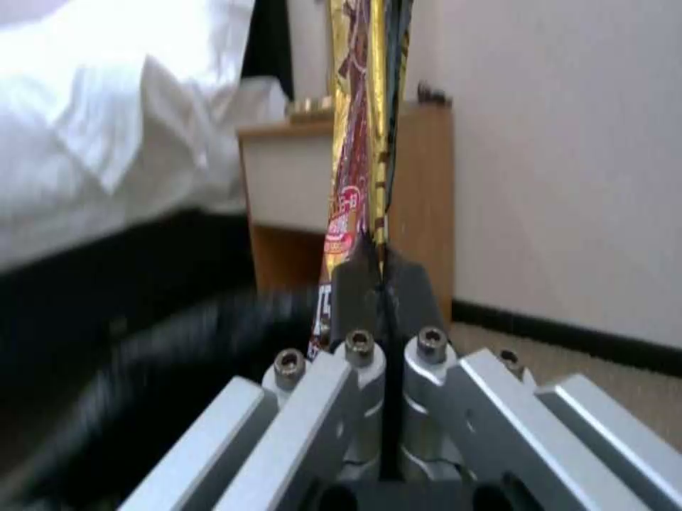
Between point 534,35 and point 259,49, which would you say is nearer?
point 534,35

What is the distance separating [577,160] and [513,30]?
0.24 meters

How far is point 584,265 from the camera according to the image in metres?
0.75

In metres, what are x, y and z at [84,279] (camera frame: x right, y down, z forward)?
(-0.530, 0.034, 0.709)

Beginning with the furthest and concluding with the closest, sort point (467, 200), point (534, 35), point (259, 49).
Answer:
point (259, 49), point (467, 200), point (534, 35)

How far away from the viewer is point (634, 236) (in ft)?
2.26

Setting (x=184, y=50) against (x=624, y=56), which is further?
(x=184, y=50)

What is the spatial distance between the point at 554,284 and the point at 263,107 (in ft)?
2.74

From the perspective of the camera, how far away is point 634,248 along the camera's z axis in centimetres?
69.4

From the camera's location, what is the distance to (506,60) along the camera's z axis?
2.456 feet

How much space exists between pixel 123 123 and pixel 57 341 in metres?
0.39

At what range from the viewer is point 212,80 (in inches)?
32.38

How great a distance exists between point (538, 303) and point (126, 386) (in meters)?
0.87

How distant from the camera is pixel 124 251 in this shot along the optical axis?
760mm

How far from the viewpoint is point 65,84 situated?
54.9 cm

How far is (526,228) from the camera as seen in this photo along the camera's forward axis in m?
0.80

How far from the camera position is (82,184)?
570mm

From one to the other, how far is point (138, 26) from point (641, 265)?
45.54 inches

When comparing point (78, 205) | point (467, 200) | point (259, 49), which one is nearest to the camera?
point (78, 205)

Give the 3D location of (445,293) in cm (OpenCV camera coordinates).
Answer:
(26.3, 6.7, 87.8)

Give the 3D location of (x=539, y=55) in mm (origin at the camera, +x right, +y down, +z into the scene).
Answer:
(409, -316, 712)

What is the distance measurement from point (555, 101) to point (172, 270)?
0.92 meters

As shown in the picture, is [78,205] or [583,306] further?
[583,306]
